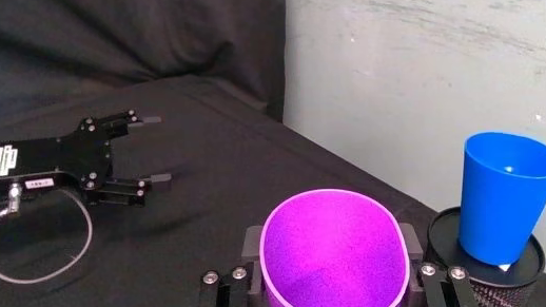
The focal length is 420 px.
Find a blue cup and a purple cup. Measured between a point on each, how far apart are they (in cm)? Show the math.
Blue cup: pixel (495, 154), depth ≈ 31.7 cm
Purple cup: pixel (334, 256), depth ≈ 16.9 cm
Difference in the image plane ≈ 13.8 cm
Depth difference = 31.7 - 16.9 = 14.8 cm
Total distance = sqrt(difference in the image plane^2 + depth difference^2) = sqrt(13.8^2 + 14.8^2) = 20.2 cm
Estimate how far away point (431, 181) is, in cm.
84.4
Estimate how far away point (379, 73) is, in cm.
87.3
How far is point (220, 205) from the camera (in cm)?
50.5
